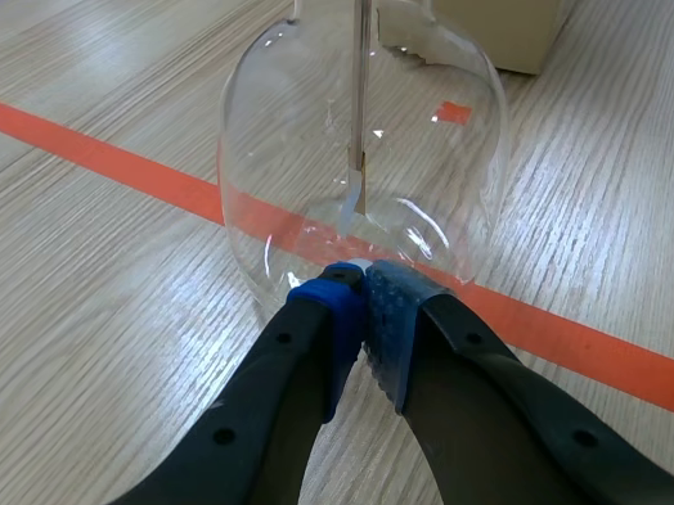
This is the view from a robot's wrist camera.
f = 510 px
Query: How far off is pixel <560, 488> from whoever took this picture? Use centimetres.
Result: 7.5
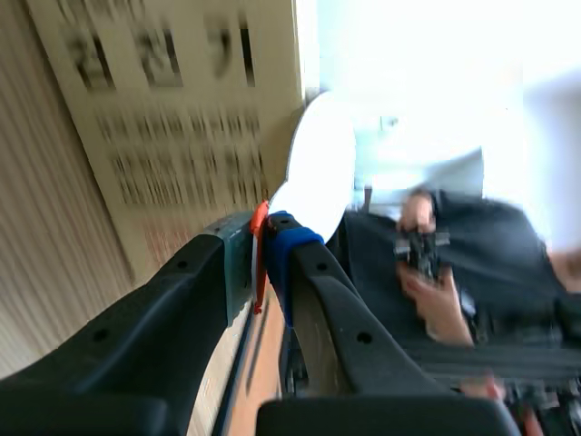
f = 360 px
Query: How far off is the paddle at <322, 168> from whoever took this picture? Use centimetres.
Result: 16.8
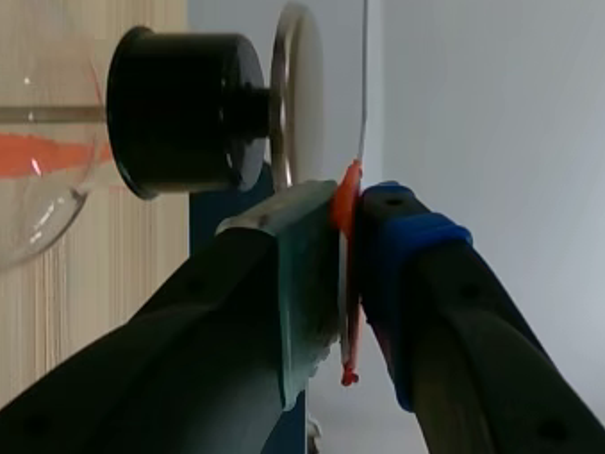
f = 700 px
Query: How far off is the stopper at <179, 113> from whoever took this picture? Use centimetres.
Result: 14.9
